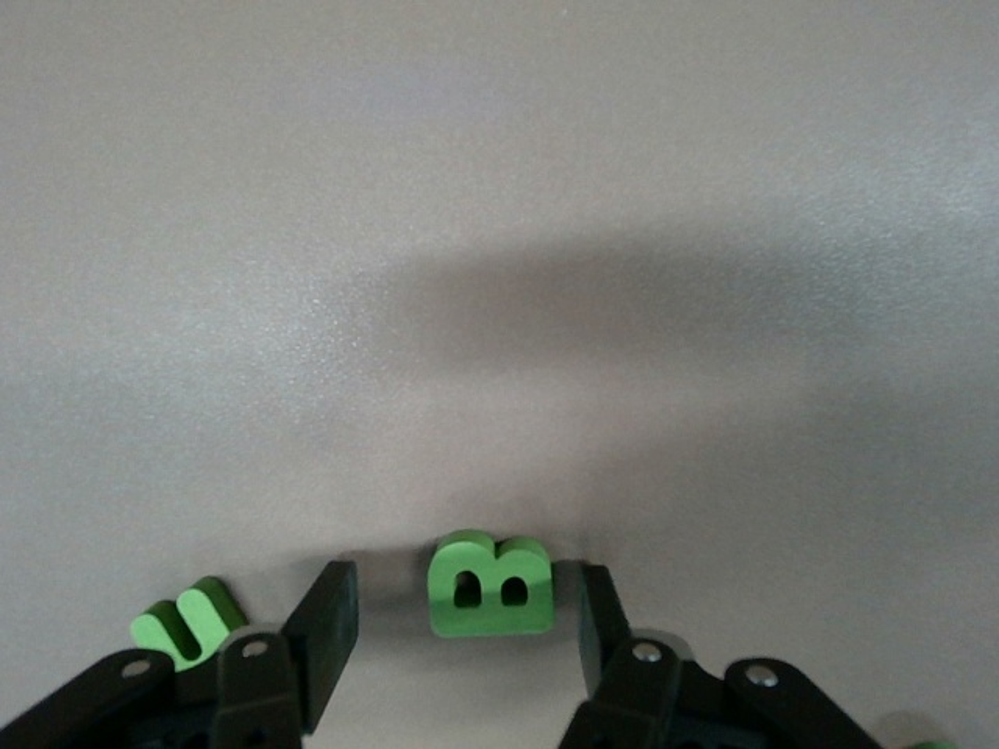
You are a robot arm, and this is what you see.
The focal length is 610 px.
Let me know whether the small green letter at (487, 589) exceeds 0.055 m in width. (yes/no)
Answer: no
